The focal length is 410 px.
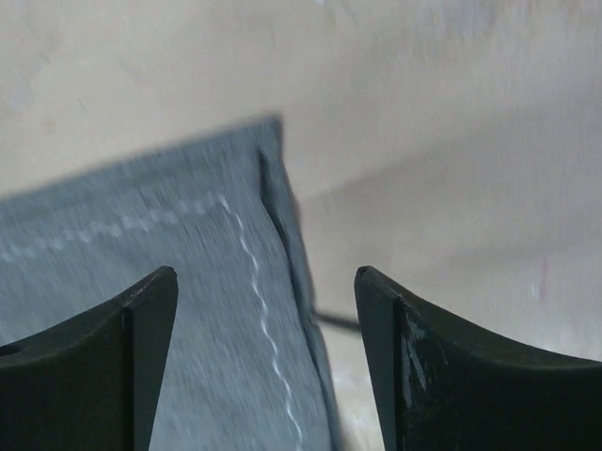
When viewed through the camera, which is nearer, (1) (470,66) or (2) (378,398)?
(2) (378,398)

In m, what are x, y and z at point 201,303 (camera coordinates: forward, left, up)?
(0.223, 0.056, -0.043)

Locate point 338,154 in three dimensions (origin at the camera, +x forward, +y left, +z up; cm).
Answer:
(19.6, -1.7, 3.3)

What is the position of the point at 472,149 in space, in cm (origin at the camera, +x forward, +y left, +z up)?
(18.1, -7.3, 3.2)

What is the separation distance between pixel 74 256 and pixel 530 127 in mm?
252

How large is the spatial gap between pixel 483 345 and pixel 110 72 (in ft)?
0.751

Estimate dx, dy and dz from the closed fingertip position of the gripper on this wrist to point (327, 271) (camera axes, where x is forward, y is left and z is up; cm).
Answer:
(5.4, -2.6, -0.5)

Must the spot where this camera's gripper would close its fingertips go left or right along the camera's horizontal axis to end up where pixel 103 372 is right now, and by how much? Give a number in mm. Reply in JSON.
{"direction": "left", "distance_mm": 28}

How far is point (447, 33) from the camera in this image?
17.9cm

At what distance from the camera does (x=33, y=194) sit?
0.809 ft

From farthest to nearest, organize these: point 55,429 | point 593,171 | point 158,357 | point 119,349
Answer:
point 593,171, point 158,357, point 119,349, point 55,429

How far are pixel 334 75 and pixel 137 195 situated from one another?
12.5cm

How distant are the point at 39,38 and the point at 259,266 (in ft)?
0.626

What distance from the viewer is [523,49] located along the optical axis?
0.172m

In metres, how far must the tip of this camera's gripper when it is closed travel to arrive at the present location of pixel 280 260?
0.060

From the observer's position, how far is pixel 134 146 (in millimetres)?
223

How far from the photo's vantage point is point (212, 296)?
221mm

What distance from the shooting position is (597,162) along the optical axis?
170mm

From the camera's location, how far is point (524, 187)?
178 millimetres

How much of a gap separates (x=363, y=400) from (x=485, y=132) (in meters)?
0.139

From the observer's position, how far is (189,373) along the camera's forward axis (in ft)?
0.760

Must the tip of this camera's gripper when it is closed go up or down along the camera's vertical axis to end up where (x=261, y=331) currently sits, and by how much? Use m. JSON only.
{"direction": "down", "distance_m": 0.039}

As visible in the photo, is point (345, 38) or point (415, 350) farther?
point (345, 38)

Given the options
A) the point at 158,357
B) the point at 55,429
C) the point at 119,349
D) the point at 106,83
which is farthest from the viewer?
the point at 106,83

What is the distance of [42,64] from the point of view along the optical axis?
0.767ft

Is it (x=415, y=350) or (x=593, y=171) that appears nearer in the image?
(x=415, y=350)

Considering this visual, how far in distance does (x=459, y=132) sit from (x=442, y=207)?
3.3 cm
